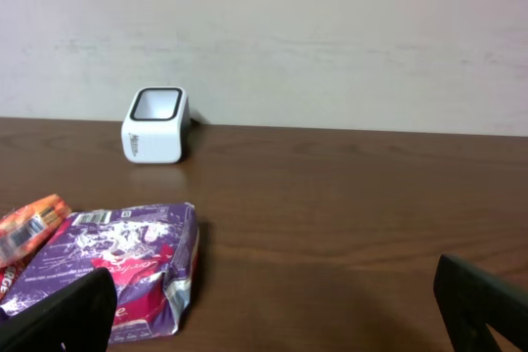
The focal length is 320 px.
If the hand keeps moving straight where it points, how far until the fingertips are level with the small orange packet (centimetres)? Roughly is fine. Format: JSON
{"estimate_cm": 14}

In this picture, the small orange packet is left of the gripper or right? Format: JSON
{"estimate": "left"}

